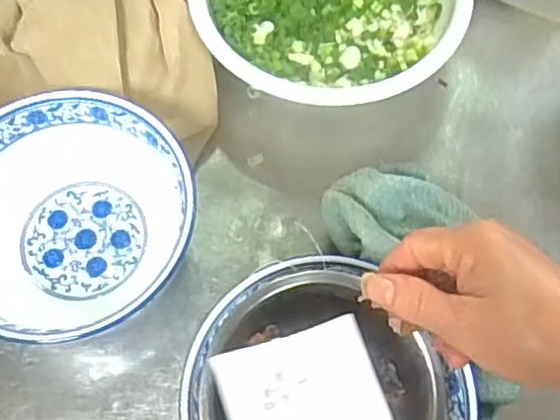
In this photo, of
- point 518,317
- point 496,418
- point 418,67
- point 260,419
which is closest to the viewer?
point 518,317

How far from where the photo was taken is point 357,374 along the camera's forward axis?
1.047 ft

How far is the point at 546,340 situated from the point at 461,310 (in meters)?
0.037

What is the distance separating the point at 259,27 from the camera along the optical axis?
0.518 metres

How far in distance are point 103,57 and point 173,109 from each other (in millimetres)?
63

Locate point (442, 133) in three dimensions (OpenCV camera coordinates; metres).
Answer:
(0.137, -0.064, 0.542)

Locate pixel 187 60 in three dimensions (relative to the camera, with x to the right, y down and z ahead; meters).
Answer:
(-0.072, -0.116, 0.505)

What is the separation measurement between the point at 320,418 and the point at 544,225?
0.929 ft

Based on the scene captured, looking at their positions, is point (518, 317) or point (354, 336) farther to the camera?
point (354, 336)

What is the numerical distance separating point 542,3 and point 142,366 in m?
0.453

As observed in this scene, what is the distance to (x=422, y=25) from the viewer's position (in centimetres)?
52.8

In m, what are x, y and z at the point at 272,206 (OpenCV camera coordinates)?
(-0.006, -0.003, 0.507)

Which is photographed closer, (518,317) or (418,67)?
(518,317)

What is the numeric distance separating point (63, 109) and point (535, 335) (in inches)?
13.52

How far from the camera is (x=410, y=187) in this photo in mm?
459

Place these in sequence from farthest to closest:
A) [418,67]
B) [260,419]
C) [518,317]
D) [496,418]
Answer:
[418,67] > [496,418] > [260,419] > [518,317]

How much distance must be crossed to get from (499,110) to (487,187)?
0.233 feet

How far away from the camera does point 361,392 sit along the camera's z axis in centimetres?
31.7

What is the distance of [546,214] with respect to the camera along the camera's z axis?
20.09 inches

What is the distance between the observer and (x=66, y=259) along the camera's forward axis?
0.477 meters

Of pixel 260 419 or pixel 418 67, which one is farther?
pixel 418 67

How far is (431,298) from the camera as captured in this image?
29.8 cm

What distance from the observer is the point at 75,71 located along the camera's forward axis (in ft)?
1.571
